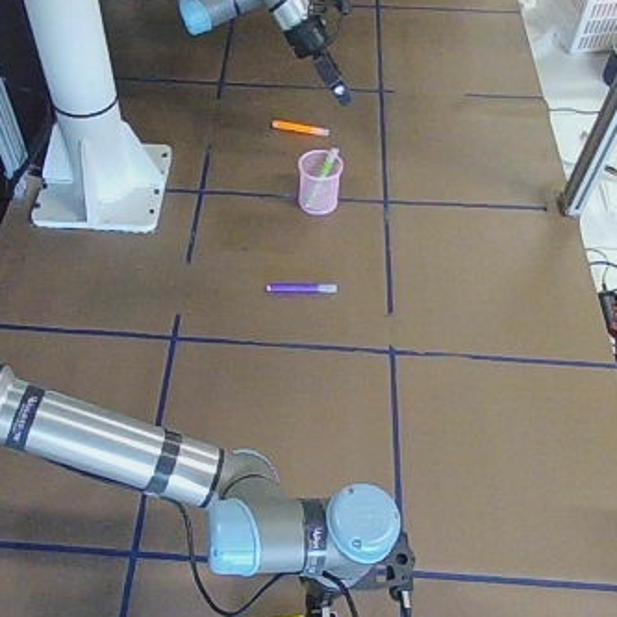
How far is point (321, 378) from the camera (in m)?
1.20
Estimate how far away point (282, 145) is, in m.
1.57
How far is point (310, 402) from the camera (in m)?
1.17
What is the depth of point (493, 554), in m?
1.02
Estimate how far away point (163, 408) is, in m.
1.17
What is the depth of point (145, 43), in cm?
180.5
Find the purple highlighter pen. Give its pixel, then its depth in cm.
(271, 288), 132.0 cm
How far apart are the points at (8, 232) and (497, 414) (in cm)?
101.7
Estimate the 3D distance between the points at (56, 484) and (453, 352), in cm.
71.8
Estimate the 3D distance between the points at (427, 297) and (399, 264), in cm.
9.8
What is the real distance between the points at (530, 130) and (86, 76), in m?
1.03
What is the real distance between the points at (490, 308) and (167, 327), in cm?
60.9
